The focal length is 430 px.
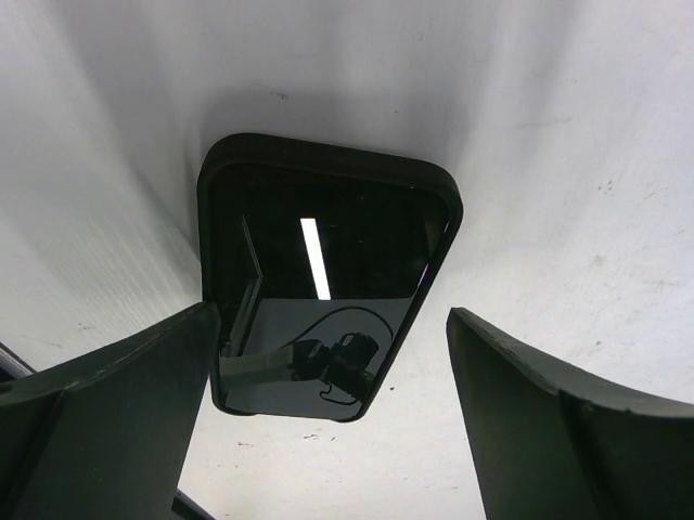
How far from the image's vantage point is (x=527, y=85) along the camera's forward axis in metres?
0.113

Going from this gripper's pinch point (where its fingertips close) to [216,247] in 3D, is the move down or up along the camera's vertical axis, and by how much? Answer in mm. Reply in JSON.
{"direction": "up", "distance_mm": 22}

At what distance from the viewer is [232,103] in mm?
108

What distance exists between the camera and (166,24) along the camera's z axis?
0.094 metres

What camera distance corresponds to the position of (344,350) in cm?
17.7

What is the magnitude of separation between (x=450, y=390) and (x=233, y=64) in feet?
0.671

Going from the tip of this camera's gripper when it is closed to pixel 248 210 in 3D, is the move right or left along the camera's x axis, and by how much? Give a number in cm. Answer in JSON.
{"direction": "left", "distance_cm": 2.2}

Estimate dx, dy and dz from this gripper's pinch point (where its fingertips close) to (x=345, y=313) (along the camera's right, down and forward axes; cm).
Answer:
(0.5, 0.1, 1.0)

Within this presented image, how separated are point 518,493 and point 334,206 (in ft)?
0.274

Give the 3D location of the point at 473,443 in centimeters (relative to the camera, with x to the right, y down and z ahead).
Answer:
(3.7, 5.1, 12.0)

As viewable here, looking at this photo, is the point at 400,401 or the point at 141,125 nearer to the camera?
the point at 141,125

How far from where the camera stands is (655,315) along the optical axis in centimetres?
20.6

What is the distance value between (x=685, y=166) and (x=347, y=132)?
0.114 metres

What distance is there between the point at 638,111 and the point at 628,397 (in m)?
0.091

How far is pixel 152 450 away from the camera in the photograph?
103 millimetres

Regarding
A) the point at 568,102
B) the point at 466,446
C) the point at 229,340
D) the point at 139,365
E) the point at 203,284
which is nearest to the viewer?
the point at 139,365

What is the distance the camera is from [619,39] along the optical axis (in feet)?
0.348

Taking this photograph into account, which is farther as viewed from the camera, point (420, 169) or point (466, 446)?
point (466, 446)

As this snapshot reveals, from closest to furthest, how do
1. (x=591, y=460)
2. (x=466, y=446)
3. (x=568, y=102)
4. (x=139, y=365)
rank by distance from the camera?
1. (x=591, y=460)
2. (x=139, y=365)
3. (x=568, y=102)
4. (x=466, y=446)

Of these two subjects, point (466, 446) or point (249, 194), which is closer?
point (249, 194)

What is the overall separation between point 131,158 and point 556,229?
0.142 m

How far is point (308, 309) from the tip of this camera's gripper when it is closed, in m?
0.011

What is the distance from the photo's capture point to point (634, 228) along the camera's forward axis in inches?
6.24

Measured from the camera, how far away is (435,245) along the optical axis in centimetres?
13.8

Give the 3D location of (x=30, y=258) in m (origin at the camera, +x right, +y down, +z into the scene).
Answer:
(-0.104, -0.002, 0.140)

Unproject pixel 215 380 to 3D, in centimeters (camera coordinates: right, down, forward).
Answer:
(-5.7, 5.1, 18.8)

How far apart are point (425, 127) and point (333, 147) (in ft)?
0.087
